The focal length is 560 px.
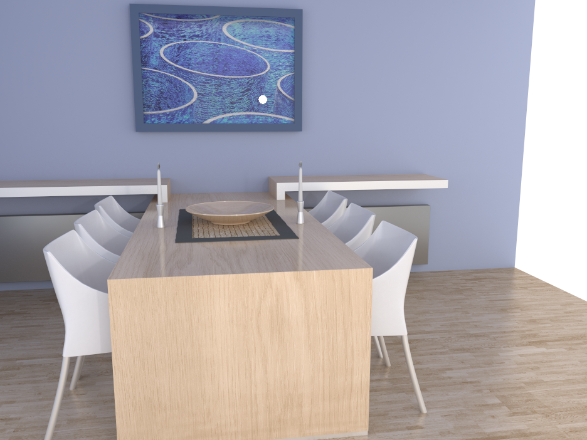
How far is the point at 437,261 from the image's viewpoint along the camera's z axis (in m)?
4.78

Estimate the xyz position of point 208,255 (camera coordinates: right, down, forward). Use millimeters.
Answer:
(-363, 151, 2374)

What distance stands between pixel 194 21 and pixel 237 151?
100cm

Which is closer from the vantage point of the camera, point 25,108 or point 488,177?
point 25,108

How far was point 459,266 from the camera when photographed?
483 centimetres

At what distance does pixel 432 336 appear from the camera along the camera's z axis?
3361mm

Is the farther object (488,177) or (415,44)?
(488,177)

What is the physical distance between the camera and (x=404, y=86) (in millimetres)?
4464

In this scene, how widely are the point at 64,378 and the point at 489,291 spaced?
3.13 meters

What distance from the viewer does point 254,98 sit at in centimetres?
421

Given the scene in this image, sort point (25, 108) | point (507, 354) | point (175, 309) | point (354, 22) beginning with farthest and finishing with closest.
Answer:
point (354, 22)
point (25, 108)
point (507, 354)
point (175, 309)

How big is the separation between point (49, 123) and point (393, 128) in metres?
2.63

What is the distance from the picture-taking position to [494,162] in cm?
471

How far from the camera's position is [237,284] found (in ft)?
6.89

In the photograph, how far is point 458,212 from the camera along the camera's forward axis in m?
4.74

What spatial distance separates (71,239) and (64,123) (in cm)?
188

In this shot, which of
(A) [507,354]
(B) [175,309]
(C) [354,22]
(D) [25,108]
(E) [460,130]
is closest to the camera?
(B) [175,309]

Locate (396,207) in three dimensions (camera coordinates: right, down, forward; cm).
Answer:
(84, -10, 455)

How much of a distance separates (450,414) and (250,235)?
4.06 ft

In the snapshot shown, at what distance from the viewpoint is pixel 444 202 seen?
15.4 ft

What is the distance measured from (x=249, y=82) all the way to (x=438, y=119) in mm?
1575

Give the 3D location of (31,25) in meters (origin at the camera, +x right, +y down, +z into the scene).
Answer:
(-1.86, -1.38, 3.93)
